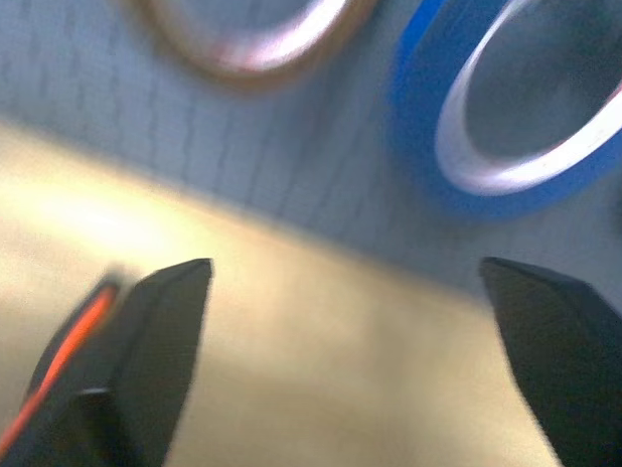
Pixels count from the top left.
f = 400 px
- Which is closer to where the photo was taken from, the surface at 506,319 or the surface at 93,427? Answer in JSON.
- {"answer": "surface at 93,427"}
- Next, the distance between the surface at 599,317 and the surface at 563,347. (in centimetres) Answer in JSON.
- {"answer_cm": 0.8}
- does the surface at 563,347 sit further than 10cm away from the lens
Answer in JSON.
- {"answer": false}
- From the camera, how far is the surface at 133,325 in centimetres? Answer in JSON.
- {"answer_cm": 6.6}
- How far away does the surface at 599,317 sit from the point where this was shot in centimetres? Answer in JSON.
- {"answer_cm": 6.9}
